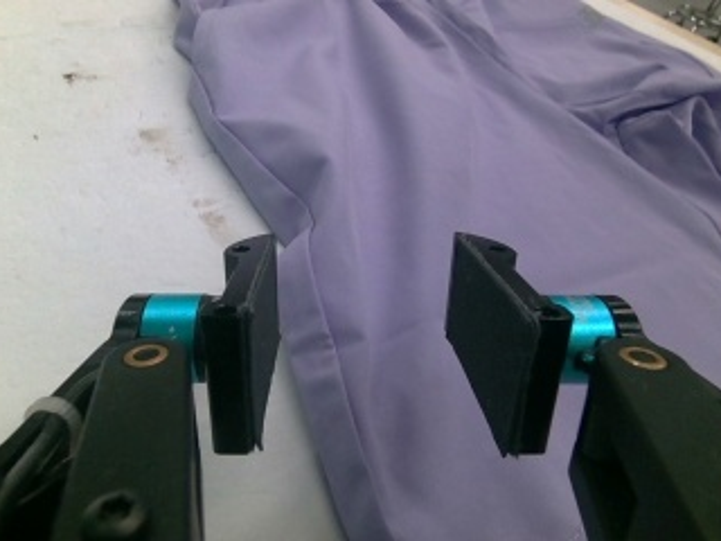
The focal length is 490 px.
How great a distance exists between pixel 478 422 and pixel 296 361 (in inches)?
2.03

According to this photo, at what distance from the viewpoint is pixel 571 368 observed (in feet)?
0.27

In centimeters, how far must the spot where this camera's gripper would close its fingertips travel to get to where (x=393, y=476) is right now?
4.4

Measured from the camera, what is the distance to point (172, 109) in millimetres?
198

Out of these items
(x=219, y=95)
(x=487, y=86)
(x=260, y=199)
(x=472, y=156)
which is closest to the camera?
(x=260, y=199)

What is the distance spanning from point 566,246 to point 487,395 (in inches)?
5.03

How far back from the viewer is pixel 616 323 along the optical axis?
0.08 m

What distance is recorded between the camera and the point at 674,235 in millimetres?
227

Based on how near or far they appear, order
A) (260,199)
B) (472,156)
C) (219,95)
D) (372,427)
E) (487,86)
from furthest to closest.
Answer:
(487,86) > (472,156) > (219,95) > (260,199) > (372,427)

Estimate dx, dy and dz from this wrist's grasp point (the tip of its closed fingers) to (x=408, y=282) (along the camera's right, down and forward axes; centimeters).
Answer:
(1.5, -0.3, 4.6)

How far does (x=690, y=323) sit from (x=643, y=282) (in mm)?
21

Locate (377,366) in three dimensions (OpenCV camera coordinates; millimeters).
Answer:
(4, 25, 128)

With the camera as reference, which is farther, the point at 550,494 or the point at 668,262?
the point at 668,262

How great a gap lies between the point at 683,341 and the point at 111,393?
19.3cm

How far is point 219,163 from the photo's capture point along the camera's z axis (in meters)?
0.18

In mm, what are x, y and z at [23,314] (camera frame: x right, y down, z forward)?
(-90, 12, 123)

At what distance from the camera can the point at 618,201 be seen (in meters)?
0.23

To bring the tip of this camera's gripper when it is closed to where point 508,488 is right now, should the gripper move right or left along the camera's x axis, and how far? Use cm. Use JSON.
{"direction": "right", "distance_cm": 3.6}

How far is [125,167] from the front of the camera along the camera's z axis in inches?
6.60

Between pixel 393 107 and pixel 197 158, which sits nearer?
pixel 197 158

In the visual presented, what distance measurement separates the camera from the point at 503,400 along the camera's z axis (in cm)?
8.6

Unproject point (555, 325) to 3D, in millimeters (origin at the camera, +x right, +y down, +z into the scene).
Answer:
(29, 8, 77)

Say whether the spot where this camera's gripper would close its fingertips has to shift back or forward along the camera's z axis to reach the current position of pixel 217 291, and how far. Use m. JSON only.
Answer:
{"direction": "forward", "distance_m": 0.030}

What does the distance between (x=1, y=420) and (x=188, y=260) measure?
64 millimetres

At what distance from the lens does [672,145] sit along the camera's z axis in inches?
10.63

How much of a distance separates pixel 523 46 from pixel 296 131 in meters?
0.22

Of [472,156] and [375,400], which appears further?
[472,156]
